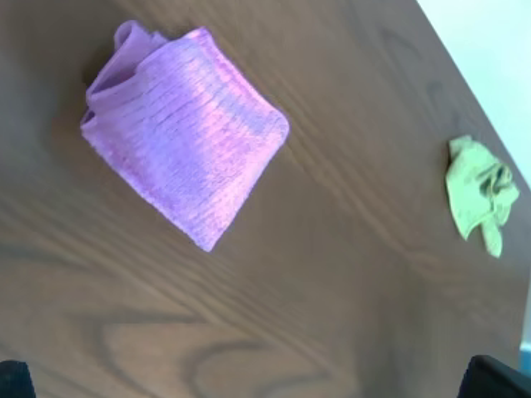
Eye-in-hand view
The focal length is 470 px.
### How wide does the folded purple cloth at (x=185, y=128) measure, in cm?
14.5 cm.

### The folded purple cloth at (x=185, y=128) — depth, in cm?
33.4 cm.

